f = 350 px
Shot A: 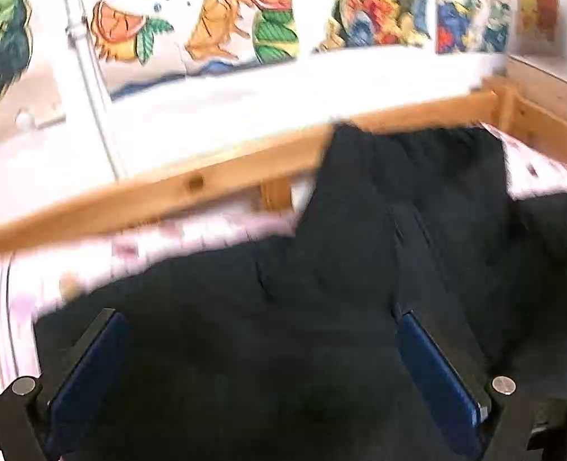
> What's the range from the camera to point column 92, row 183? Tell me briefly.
Roughly 41.4 cm from the viewpoint.
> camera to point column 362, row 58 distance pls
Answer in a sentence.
Point column 362, row 58 sits about 47.1 cm away.
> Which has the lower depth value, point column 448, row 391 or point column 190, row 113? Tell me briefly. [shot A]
Going with point column 448, row 391.
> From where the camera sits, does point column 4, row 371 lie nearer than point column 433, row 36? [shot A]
yes
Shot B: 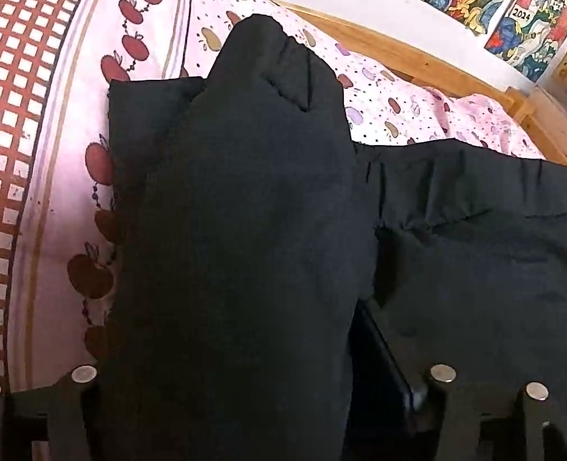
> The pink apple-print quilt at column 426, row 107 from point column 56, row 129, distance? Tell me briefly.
40.3 cm
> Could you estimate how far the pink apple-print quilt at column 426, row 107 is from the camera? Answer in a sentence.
That's 38.9 cm.
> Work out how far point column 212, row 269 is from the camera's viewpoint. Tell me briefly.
Approximately 7.1 cm.
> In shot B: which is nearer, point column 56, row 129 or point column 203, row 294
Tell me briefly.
Point column 203, row 294.
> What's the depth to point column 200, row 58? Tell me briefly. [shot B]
About 19.3 cm from the camera.
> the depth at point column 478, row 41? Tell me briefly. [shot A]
54.0 cm.
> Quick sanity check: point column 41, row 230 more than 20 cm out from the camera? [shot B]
no
